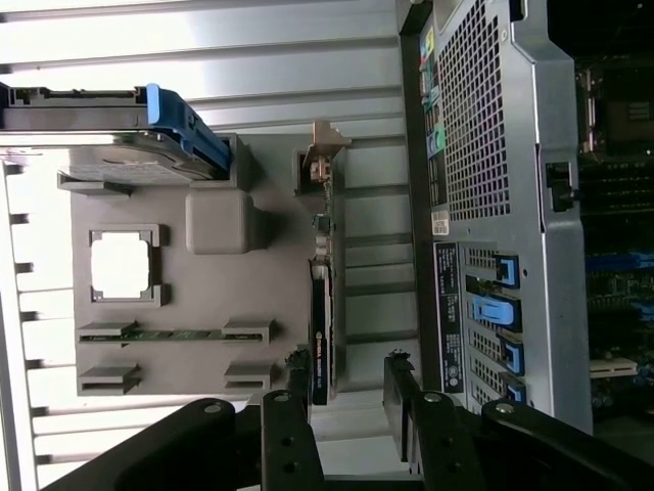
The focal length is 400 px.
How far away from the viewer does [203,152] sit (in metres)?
0.23

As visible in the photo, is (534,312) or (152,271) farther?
(152,271)

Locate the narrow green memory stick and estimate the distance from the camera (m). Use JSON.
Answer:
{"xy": [168, 335], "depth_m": 0.311}

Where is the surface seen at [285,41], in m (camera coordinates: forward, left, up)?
(0.322, 0.032, 0.168)

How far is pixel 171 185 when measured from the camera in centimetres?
31.9

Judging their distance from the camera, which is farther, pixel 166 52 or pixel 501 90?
pixel 166 52

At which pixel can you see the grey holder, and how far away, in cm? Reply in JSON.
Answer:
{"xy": [204, 292], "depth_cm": 32.2}

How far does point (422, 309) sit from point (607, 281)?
0.15 meters

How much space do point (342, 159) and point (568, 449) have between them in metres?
0.27

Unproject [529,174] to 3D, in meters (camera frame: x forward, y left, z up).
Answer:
(0.166, -0.085, 0.032)

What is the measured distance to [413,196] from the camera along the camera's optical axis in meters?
0.31

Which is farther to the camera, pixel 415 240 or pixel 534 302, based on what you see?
pixel 415 240

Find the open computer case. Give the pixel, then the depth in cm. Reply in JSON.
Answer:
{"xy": [500, 101], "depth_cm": 18.7}

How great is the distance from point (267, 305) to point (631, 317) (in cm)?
28.8

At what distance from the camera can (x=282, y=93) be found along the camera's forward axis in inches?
12.74

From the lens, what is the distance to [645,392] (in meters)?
0.31

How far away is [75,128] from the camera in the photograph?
0.558 ft

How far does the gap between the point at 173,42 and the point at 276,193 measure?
5.85 inches

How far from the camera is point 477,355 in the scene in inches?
11.50

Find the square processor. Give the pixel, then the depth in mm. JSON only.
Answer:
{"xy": [123, 265], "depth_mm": 304}

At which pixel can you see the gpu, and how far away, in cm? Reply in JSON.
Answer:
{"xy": [320, 306], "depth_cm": 24.9}

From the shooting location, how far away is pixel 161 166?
22.4 cm
